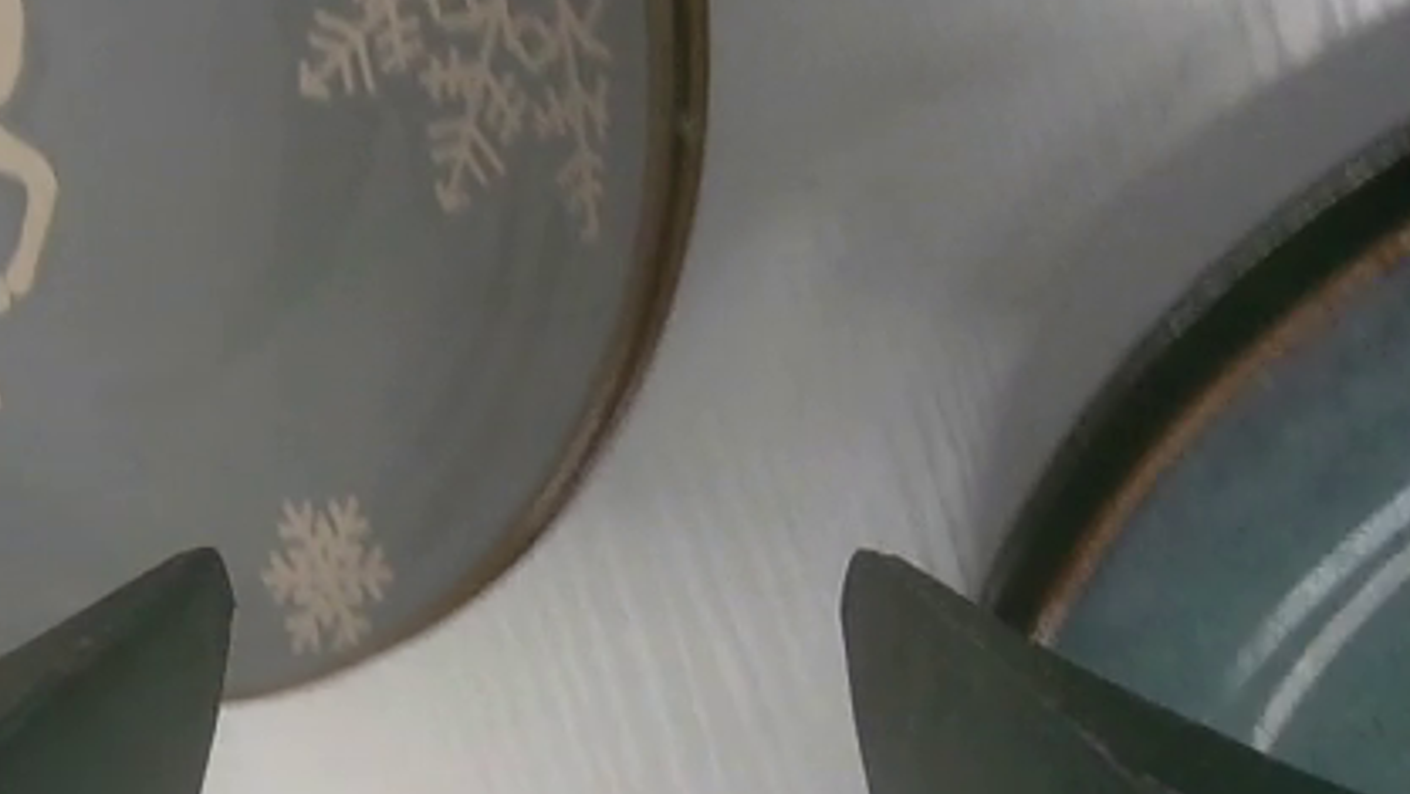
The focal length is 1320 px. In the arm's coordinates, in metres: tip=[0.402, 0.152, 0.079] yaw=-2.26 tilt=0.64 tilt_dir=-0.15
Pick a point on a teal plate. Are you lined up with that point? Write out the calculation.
Teal plate: pixel (1327, 528)
Where the gripper would land if lowered vertically: (683, 417)
Error right in the image ≈ 0.086 m
Error up in the image ≈ 0.005 m, after correcting for the viewing angle (in raw pixels, the point is below the landing spot)
Image right, in the arm's axes = (cos(yaw), sin(yaw)) = (cos(-2.26), sin(-2.26)) = (-0.636, -0.772)
Image up, in the arm's axes = (-sin(yaw), cos(yaw)) = (0.772, -0.636)
Move = error right · image right + error up · image up = 0.086 · (-0.636, -0.772) + 0.005 · (0.772, -0.636) = (-0.051, -0.070) m
Goal = tip + move = (0.402, 0.152) + (-0.051, -0.070) = (0.351, 0.082) m
Length of the move = √((-0.051)² + (-0.070)²) = 0.087 m
Lined up (within 0.02 m)? 0.087 ≥ 0.02, so no
